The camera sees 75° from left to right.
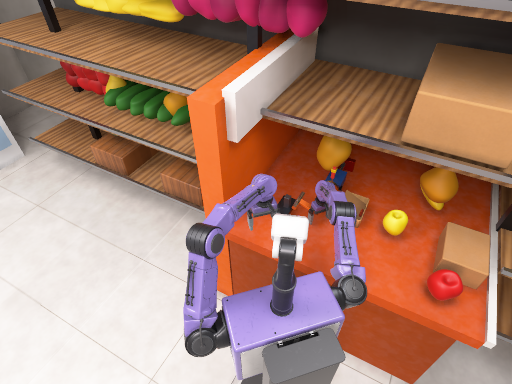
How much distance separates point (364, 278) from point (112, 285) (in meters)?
1.879

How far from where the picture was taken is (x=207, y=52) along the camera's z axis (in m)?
2.072

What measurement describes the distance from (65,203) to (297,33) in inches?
97.44

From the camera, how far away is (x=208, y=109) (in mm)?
1287

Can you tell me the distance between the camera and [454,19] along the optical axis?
1.561m

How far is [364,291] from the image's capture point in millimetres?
1061

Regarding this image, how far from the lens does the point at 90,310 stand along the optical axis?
7.209 ft

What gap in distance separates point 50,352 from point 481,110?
2513mm

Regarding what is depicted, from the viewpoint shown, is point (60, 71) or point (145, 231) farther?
point (60, 71)

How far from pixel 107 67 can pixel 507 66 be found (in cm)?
191.8

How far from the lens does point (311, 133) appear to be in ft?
7.583

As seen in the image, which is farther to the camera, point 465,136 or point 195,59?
point 195,59

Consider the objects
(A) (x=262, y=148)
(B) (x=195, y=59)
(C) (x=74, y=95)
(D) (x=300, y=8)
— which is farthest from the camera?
(C) (x=74, y=95)

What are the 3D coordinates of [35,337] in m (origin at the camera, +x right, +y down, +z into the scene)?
(-1.370, 0.904, 2.069)

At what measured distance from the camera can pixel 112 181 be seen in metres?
3.121

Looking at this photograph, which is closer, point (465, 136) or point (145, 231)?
point (465, 136)

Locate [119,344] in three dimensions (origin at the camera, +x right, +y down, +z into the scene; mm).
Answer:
(-835, 933, 2038)

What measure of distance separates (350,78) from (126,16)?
177.6cm

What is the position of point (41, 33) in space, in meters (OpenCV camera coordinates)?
(-1.496, -1.105, 2.323)

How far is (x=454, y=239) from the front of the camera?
1.488 m

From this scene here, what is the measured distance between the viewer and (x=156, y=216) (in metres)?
2.801

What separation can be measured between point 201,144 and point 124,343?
4.619 ft

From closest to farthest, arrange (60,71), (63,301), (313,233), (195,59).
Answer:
(313,233)
(195,59)
(63,301)
(60,71)
